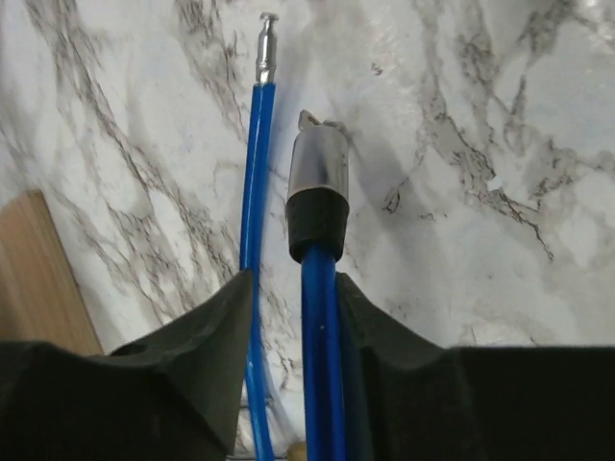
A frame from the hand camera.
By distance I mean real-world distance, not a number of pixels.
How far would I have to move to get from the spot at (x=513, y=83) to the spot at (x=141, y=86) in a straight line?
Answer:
24.2 centimeters
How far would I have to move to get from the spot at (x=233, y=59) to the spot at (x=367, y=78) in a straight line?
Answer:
9.0 centimeters
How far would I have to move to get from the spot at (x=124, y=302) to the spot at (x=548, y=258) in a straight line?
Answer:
32.2 centimeters
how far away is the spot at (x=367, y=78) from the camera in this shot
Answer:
19.8 centimeters
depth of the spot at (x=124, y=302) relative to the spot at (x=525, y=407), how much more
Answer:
30.2 centimeters
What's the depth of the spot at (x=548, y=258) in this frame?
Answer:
17.6 centimeters
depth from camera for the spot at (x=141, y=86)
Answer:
27.3 centimeters
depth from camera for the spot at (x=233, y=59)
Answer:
23.3 centimeters
